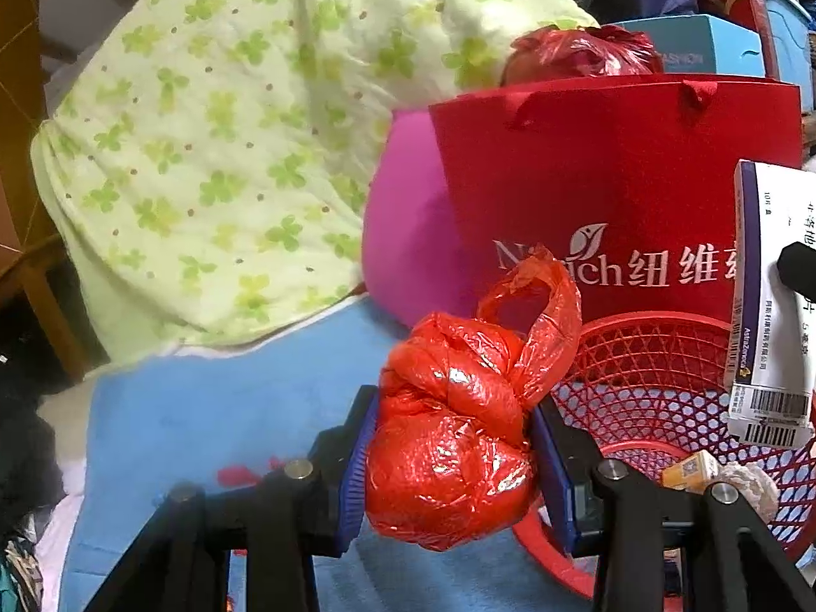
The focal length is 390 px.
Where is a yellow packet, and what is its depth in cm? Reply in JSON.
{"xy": [689, 470], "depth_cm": 24.9}
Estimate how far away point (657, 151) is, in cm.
25.0
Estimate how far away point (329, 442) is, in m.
0.088
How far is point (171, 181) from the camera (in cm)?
83.8
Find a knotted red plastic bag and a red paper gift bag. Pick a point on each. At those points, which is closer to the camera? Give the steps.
Knotted red plastic bag: pixel (458, 431), depth: about 9.9 cm
Red paper gift bag: pixel (611, 189), depth: about 28.2 cm
Compare the depths: 9.9 < 28.2
Answer: knotted red plastic bag
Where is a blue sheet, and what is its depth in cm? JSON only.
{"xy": [229, 419], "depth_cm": 55.2}
